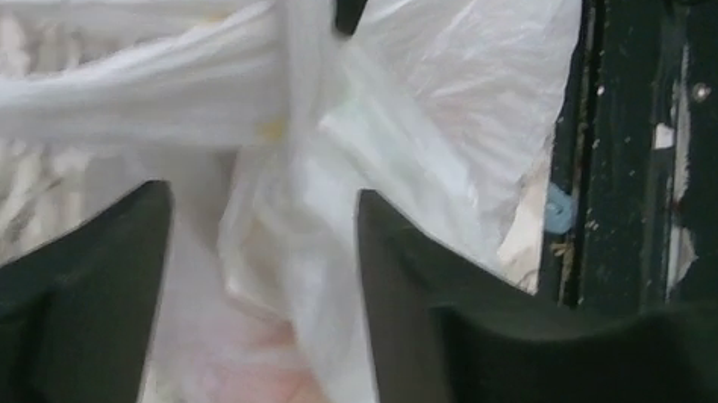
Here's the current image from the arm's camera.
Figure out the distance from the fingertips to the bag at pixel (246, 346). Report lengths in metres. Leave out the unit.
0.108
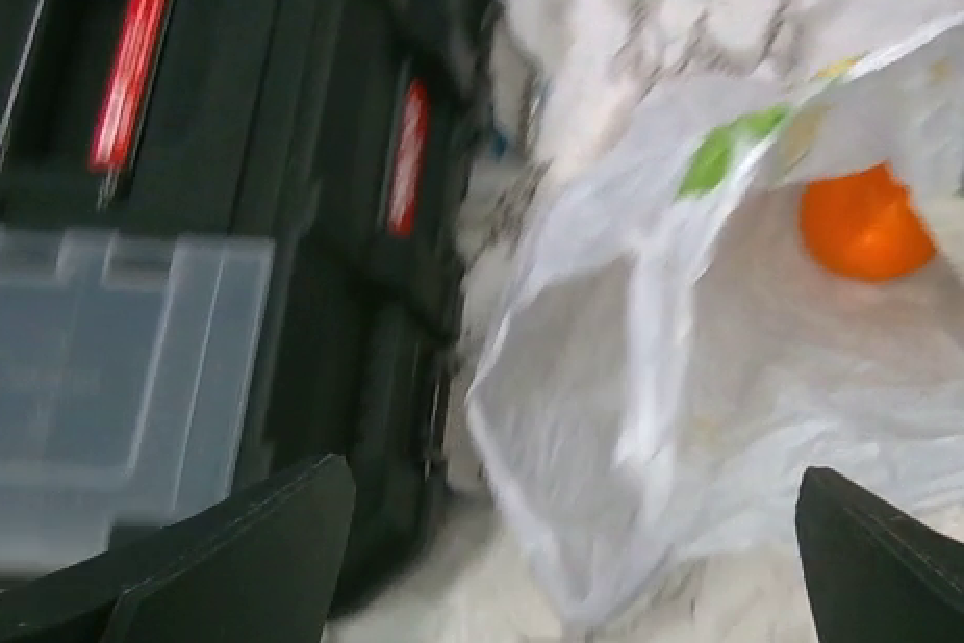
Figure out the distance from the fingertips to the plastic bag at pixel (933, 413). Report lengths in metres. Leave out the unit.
0.368
